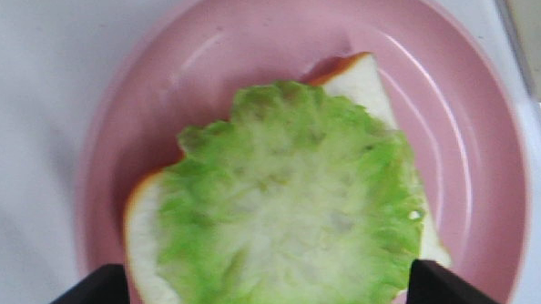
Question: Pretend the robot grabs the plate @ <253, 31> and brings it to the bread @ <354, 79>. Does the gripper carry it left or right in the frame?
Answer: right

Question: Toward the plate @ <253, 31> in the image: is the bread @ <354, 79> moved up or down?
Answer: up

